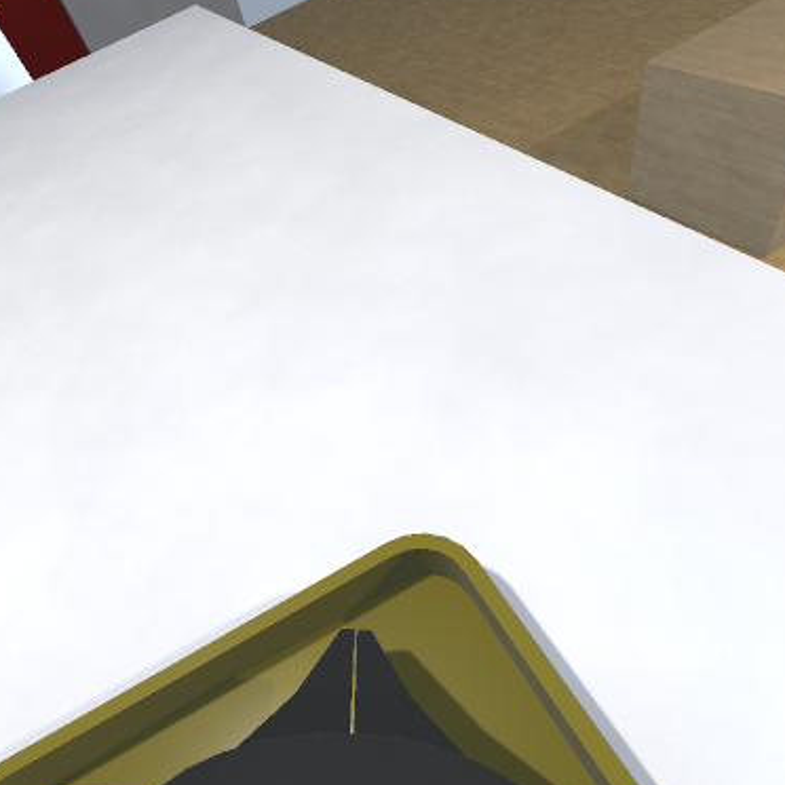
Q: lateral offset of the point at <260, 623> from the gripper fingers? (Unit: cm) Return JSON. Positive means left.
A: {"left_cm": 2.6}
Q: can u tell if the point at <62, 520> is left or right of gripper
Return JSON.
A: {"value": "left"}
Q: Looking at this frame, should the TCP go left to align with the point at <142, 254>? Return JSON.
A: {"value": true}
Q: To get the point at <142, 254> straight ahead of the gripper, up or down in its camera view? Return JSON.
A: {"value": "up"}
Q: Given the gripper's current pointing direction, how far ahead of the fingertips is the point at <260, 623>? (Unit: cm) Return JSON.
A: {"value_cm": 0.7}
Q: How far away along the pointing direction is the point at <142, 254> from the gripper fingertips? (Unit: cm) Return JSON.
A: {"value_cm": 24.7}
